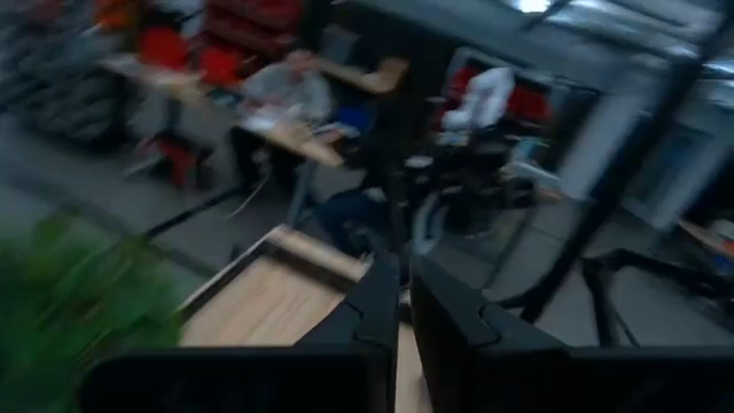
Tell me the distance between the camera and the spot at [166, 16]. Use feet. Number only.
8.8
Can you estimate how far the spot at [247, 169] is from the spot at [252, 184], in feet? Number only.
0.5
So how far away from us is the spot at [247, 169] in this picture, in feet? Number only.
10.0
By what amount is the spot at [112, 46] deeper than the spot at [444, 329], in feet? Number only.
8.1
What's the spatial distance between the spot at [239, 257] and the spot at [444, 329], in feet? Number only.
3.4
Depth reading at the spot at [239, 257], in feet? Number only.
3.3
